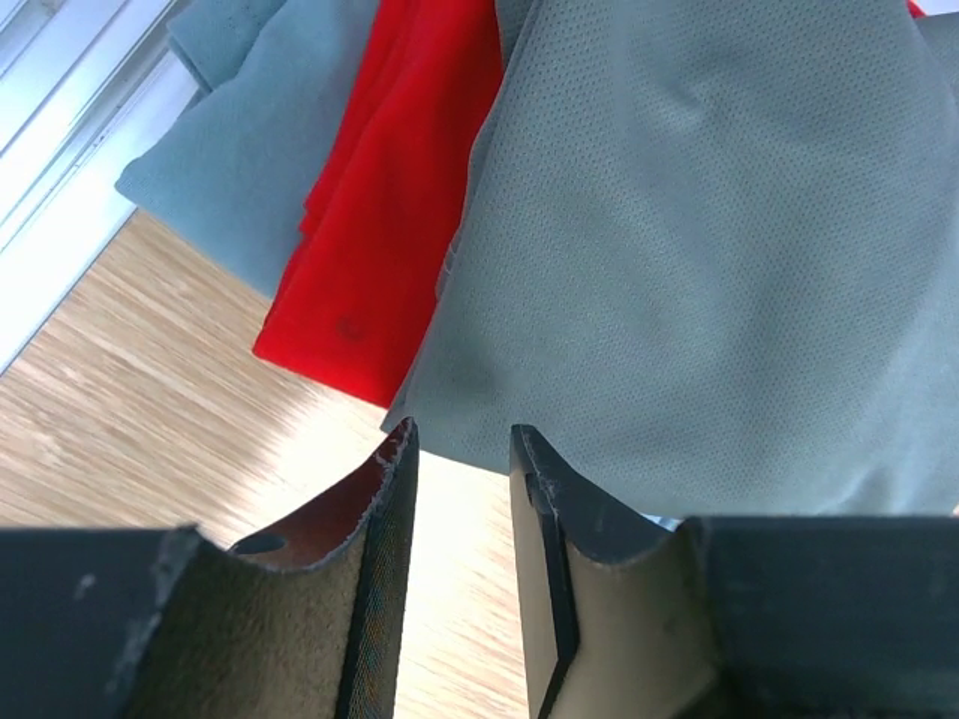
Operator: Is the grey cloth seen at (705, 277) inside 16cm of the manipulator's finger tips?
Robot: Yes
